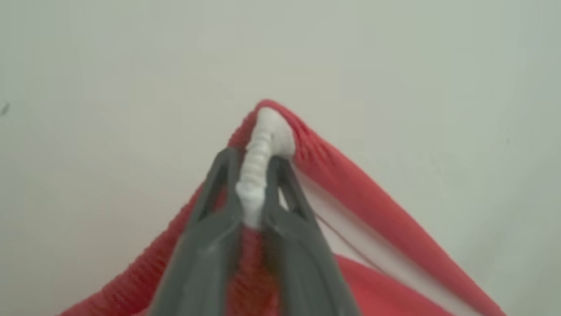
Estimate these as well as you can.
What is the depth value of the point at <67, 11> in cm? 23.9 cm.
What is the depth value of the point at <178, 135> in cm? 31.2 cm.
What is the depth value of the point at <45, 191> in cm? 27.1 cm.
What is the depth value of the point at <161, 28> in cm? 27.7 cm.
